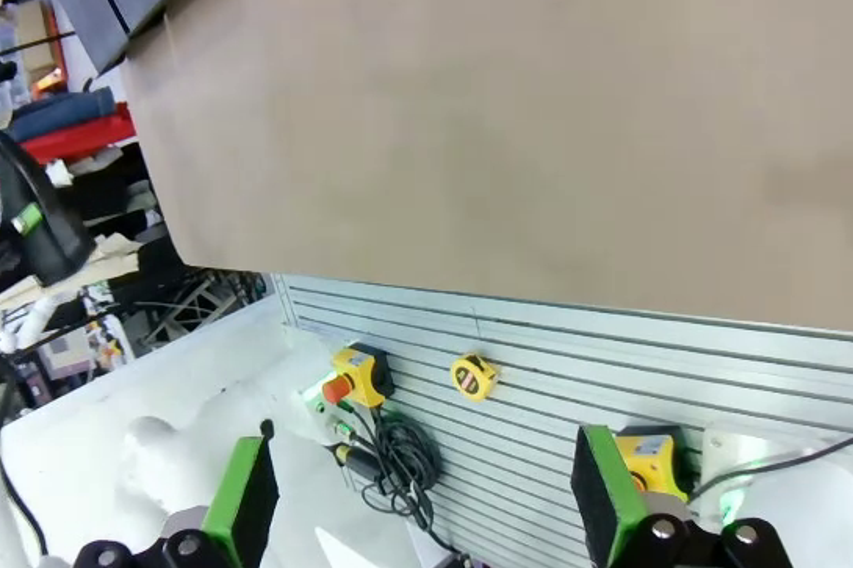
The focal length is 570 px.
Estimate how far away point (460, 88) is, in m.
0.39
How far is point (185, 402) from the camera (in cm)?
184.2
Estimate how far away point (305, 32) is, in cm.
48.7
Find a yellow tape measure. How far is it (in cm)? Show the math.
Pixel: (475, 376)
Opposite edges: (454, 362), (490, 390)
Apparent size = sqrt((490 - 454)**2 + (390 - 362)**2) = 46 px
Actual size ~ 5.9 cm
Distance from the camera = focal length * actual size / apparent size = 570 * 5.9 / 46 = 73.1 cm
